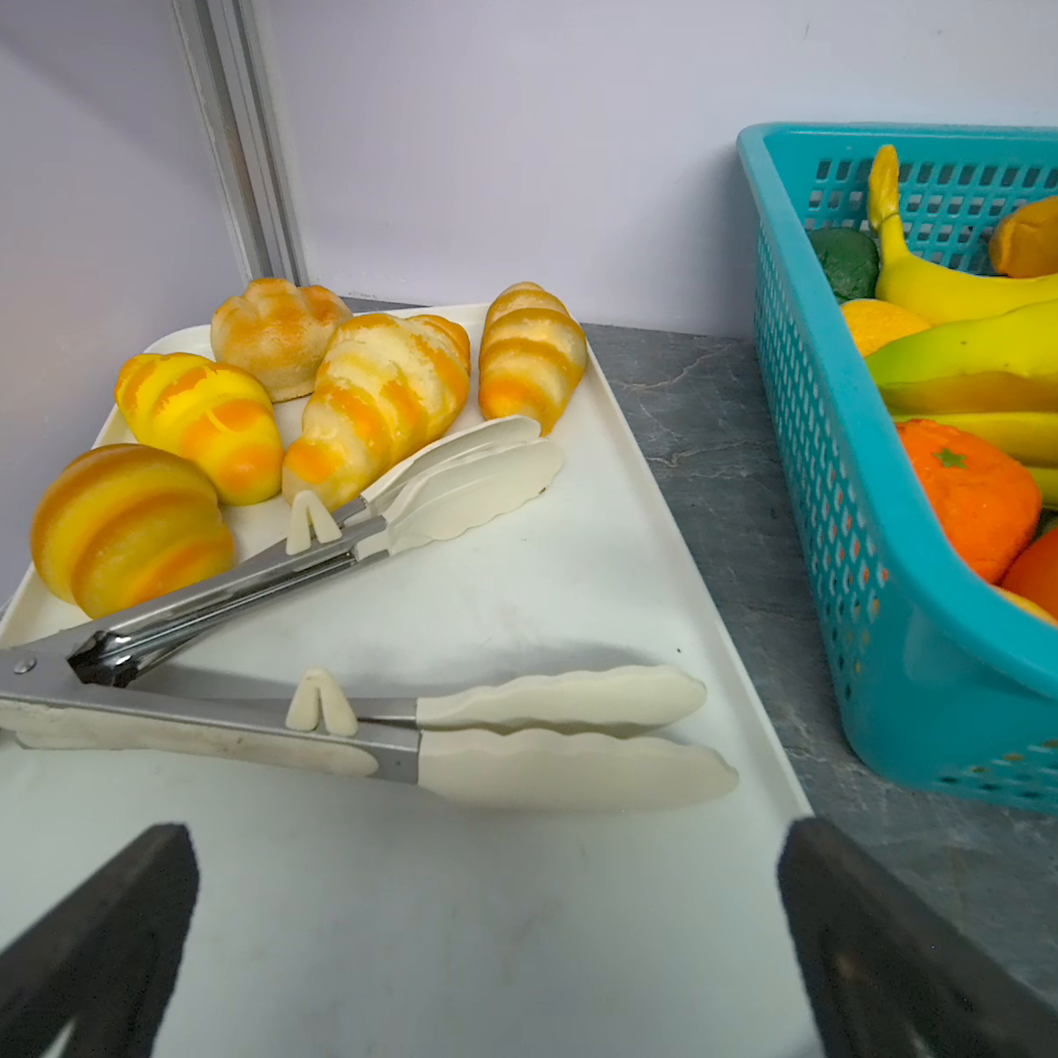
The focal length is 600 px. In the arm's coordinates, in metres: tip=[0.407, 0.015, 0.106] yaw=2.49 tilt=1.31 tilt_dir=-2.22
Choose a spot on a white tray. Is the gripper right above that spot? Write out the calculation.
White tray: at (403, 923)
Going straight down, the gripper lands at: (475, 1010)
Offset right in the image ≈ -0.020 m
Offset up in the image ≈ 0.018 m
Image right, in the arm's axes = (cos(yaw), sin(yaw)) = (cos(2.49), sin(2.49)) = (-0.795, 0.606)
Image up, in the arm's axes = (-sin(yaw), cos(yaw)) = (-0.606, -0.795)
Move = offset right · image right + offset up · image up = -0.020 · (-0.795, 0.606) + 0.018 · (-0.606, -0.795) = (0.005, -0.026) m
Target = tip + move = (0.407, 0.015) + (0.005, -0.026) = (0.412, -0.011) m
Distance to move = √(0.005² + (-0.026)²) = 0.026 m
Lined up (within 0.02 m)? 0.026 ≥ 0.02, so no
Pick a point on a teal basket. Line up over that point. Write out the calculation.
Teal basket: at (990, 707)
Going straight down, the gripper lands at: (475, 1010)
Offset right in the image ≈ 0.120 m
Offset up in the image ≈ 0.037 m
Image right, in the arm's axes = (cos(yaw), sin(yaw)) = (cos(2.49), sin(2.49)) = (-0.795, 0.606)
Image up, in the arm's axes = (-sin(yaw), cos(yaw)) = (-0.606, -0.795)
Move = offset right · image right + offset up · image up = 0.120 · (-0.795, 0.606) + 0.037 · (-0.606, -0.795) = (-0.118, 0.043) m
Target = tip + move = (0.407, 0.015) + (-0.118, 0.043) = (0.289, 0.058) m
Distance to move = √((-0.118)² + 0.043²) = 0.126 m
Lined up before moving (within 0.02 m)? 0.126 ≥ 0.02, so no
